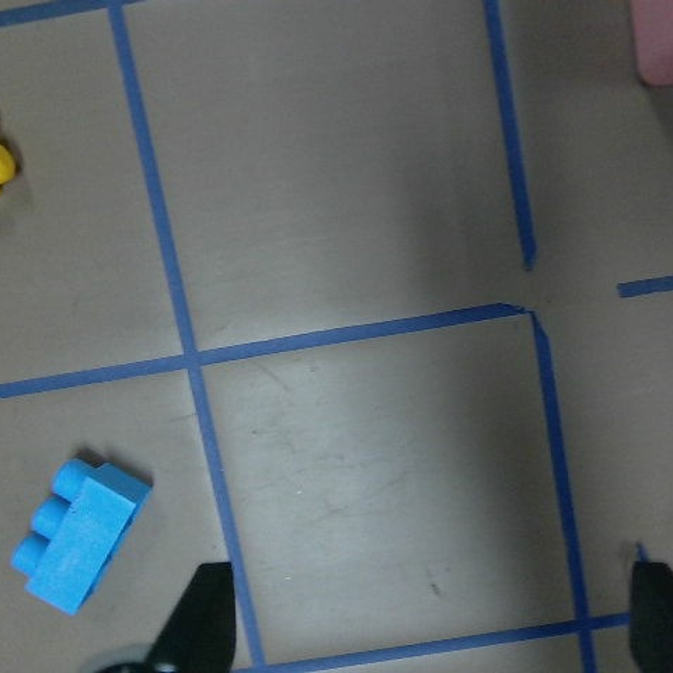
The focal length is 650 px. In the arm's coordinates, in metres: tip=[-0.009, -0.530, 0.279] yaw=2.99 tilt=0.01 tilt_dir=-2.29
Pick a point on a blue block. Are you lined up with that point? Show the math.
Blue block: at (82, 525)
Going straight down, the gripper lands at: (405, 378)
Error right in the picture: about -0.218 m
Error up in the picture: about -0.089 m
Picture right, in the arm's axes = (cos(yaw), sin(yaw)) = (cos(2.99), sin(2.99)) = (-0.989, 0.151)
Picture up, in the arm's axes = (-sin(yaw), cos(yaw)) = (-0.151, -0.989)
Move = error right * picture right + error up * picture up = -0.218 * (-0.989, 0.151) + (-0.089) * (-0.151, -0.989) = (0.229, 0.055) m
Goal = tip + move = (-0.009, -0.530) + (0.229, 0.055) = (0.220, -0.475) m
Length of the move = sqrt(0.229^2 + 0.055^2) = 0.236 m
Lined up (within 0.02 m)? 0.236 >= 0.02, so no
